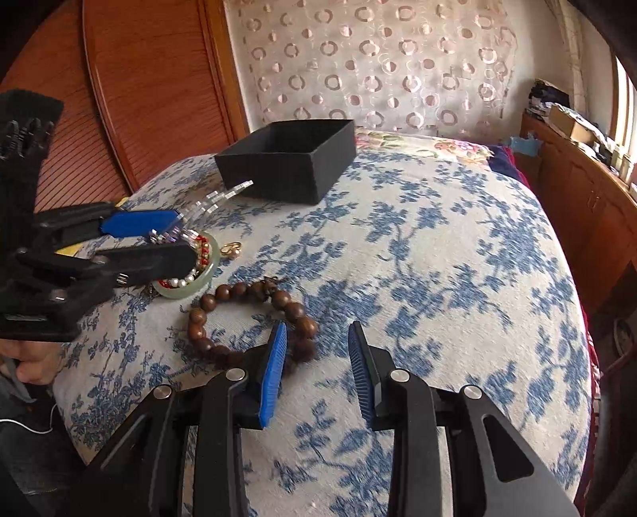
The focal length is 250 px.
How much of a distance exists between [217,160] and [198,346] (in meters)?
0.208

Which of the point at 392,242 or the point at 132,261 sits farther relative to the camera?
the point at 392,242

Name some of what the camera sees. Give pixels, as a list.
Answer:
- wooden bead bracelet (255, 318)

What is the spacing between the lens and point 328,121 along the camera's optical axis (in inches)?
10.96

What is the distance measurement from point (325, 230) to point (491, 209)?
0.594 feet

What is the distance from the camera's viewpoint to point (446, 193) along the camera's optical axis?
0.759 ft

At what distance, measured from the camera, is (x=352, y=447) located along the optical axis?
0.098 m

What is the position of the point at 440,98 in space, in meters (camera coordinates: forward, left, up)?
(1.397, -0.968, 1.327)

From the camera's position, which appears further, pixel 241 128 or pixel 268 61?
pixel 241 128

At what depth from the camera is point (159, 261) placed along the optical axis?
0.313 ft

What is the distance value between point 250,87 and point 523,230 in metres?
2.448

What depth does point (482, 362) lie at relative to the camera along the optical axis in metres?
0.115

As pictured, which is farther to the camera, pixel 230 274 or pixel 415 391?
pixel 230 274

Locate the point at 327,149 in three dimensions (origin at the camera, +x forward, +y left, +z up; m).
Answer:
(0.222, -0.010, 0.117)

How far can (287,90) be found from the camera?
5.726ft

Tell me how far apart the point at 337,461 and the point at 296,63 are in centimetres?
232.4

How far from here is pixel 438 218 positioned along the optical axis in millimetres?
205

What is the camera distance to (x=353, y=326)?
0.113m
